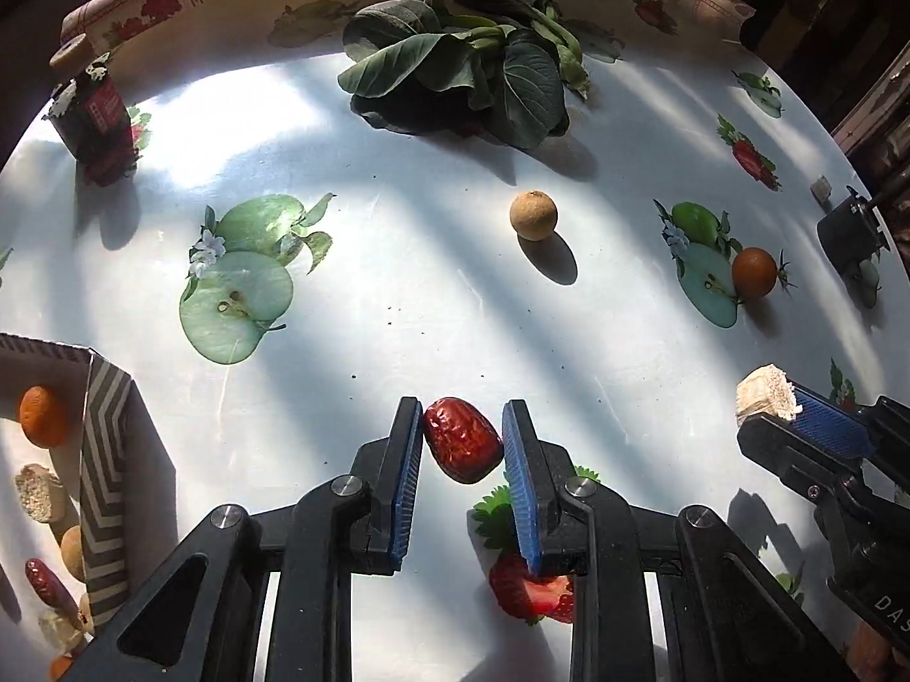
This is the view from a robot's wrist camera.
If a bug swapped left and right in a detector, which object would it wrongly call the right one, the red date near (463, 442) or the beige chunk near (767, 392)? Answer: The red date
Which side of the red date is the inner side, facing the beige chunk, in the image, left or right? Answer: Right
